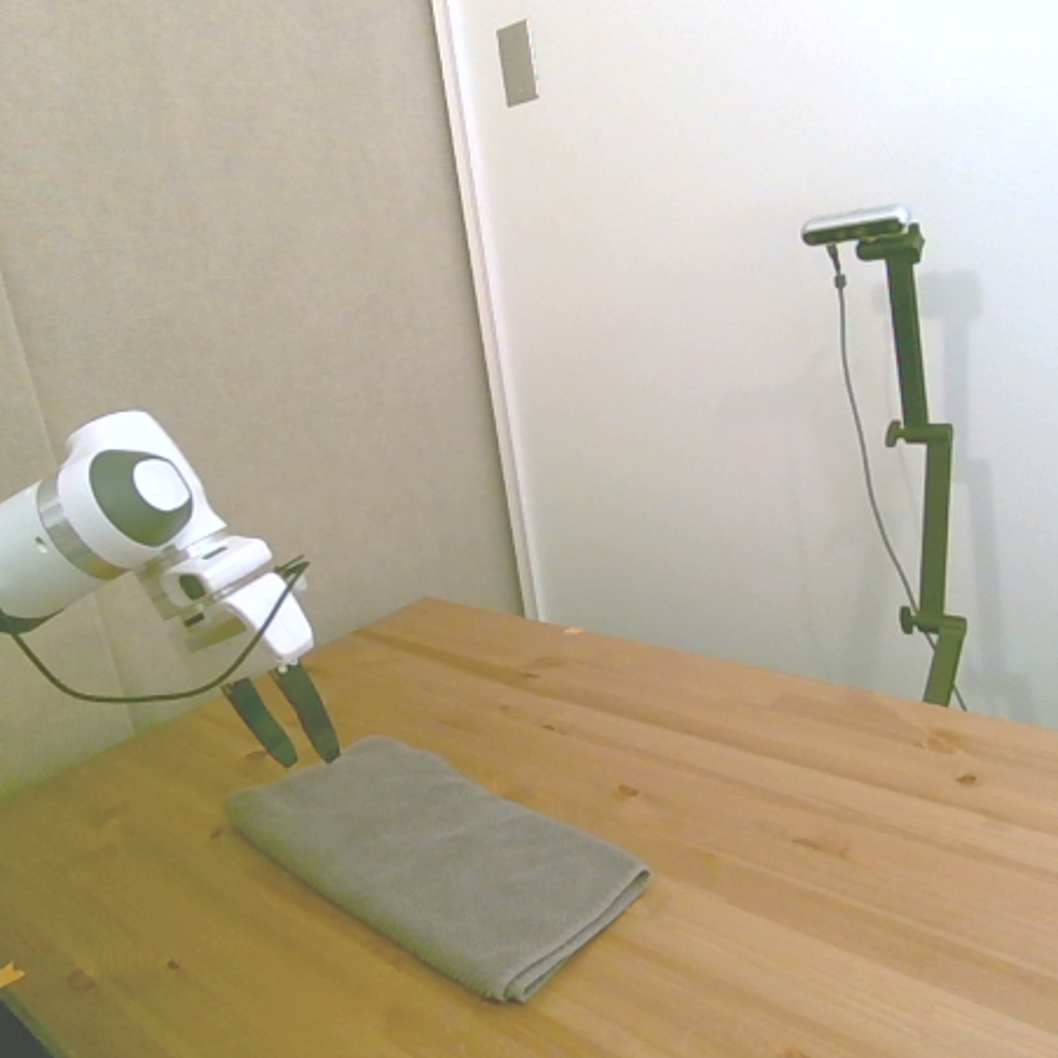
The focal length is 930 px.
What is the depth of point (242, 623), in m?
0.78
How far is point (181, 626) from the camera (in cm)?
85.0
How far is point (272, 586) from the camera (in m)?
0.77
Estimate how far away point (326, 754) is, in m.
0.81
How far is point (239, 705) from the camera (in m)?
0.86
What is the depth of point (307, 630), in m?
0.77
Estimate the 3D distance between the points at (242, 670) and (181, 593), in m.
0.09
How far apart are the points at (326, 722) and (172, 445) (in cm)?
27.4
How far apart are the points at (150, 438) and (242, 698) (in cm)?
25.3
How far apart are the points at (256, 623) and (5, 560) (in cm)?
18.4
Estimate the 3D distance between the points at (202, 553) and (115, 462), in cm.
11.8
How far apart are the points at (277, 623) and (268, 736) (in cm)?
17.0
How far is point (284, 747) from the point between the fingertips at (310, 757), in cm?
4.2
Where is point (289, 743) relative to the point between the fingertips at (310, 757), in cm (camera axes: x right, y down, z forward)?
-2.9, -0.4, 3.1
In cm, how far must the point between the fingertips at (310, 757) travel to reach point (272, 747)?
4.5
